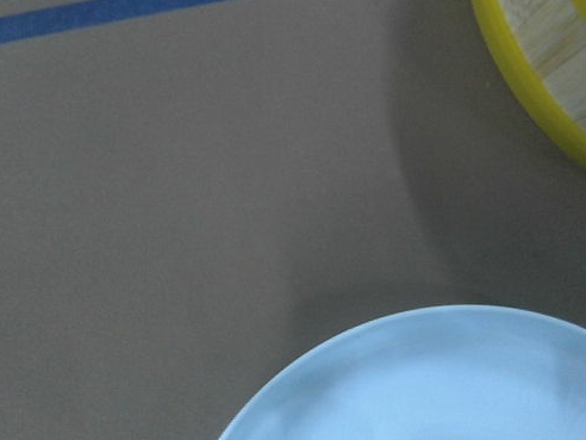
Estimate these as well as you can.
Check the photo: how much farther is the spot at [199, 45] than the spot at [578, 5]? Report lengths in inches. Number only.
2.4

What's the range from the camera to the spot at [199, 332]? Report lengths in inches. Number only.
7.4

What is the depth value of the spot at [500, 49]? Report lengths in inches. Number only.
7.2

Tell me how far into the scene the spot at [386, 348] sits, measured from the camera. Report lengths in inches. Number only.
6.5

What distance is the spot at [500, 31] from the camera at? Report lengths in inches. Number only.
7.0

